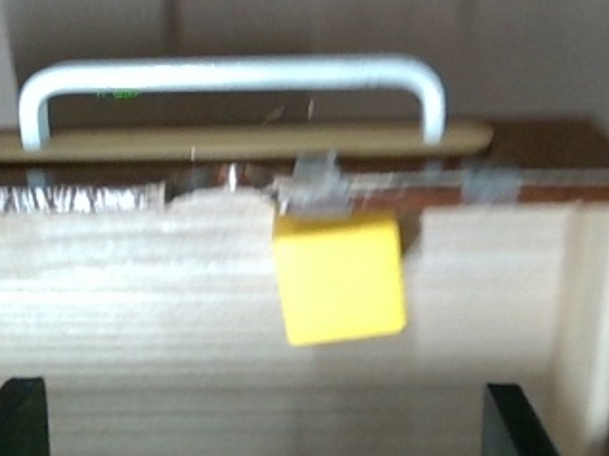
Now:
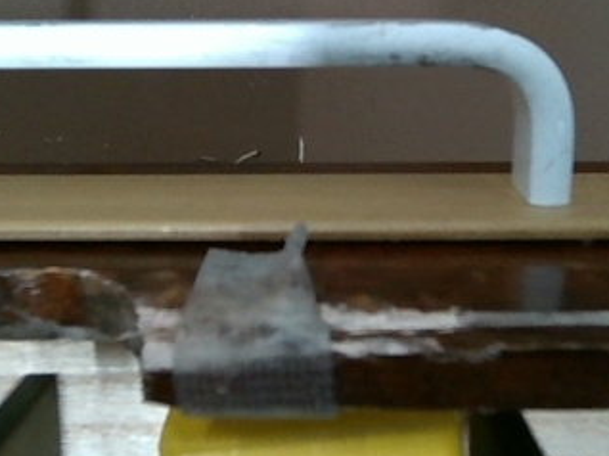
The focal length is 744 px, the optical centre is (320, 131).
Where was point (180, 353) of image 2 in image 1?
[291, 192]
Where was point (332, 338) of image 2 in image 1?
[347, 187]
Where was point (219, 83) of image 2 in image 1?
hidden
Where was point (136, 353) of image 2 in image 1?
[271, 197]
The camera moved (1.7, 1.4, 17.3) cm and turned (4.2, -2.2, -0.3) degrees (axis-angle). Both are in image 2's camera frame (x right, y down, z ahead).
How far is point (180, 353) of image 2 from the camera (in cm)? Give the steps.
In image 1: (291, 192)
Lens distortion: small
Without the rotation = (291, 192) rotated by (-4.2, 2.2, 0.3) degrees = (319, 247)
Parallax in x = 319 - 180 = 139 px
Pixels from centre = 319 - 320 = -1 px
Depth = (focal length * move right - pixels from centre * move ahead) / parallax = (744 * 1.7 - (-1) * 17.3) / 139 = (1264.8 - (-17.3)) / 139 = 1282.1 / 139 = 9.2 cm
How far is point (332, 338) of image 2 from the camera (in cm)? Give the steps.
In image 1: (347, 187)
Lens distortion: small
Without the rotation = (347, 187) rotated by (-4.2, 2.2, 0.3) degrees = (376, 243)
Parallax in y = 243 - 338 = -95 px
Pixels from centre = 243 - 131 = 112 px
Depth = (focal length * move down - pixels from centre * move ahead) / parallax = (744 * 1.4 - 112 * 17.3) / (-95) = (1041.6 - 1937.6) / (-95) = -896 / (-95) = 9.4 cm
